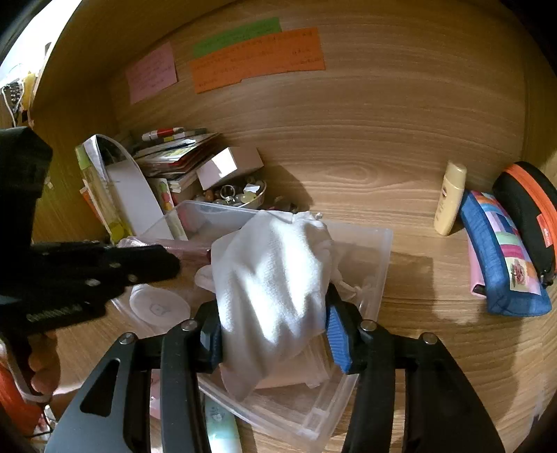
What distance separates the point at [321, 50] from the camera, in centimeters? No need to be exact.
19 cm.
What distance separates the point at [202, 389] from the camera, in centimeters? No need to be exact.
9 cm.
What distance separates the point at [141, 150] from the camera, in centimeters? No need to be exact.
31 cm.
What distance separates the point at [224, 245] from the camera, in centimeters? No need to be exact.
12 cm.
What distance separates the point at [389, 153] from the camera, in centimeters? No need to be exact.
25 cm.
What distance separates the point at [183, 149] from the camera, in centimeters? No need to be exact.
27 cm.
